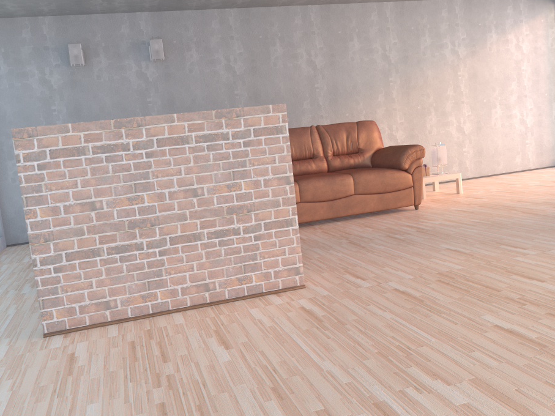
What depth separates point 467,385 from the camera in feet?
5.91

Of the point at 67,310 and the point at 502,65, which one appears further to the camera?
the point at 502,65

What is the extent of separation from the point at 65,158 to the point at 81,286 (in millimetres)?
654

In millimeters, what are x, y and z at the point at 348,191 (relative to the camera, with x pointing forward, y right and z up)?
(5234, 683, 162)

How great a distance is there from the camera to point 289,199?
10.0 ft

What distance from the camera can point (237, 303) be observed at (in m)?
2.98

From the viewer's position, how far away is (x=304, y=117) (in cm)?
688

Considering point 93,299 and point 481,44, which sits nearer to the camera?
point 93,299

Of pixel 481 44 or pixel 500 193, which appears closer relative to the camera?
pixel 500 193

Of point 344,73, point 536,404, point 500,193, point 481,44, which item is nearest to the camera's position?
point 536,404

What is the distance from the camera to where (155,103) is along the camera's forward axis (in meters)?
6.33

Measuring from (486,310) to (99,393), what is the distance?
169cm

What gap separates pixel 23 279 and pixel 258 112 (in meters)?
2.47

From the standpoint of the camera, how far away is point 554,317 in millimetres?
2306

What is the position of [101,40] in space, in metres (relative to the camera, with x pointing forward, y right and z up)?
(6.09, -2.00, 1.90)

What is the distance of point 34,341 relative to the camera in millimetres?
2711

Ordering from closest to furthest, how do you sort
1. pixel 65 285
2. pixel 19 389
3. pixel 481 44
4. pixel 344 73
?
1. pixel 19 389
2. pixel 65 285
3. pixel 344 73
4. pixel 481 44

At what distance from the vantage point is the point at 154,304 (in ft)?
9.52

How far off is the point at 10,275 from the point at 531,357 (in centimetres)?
393

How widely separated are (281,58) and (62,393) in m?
5.39

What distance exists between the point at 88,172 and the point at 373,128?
400cm

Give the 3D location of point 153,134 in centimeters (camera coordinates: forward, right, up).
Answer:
(282, -65, 38)

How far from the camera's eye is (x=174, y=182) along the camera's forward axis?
9.41 feet
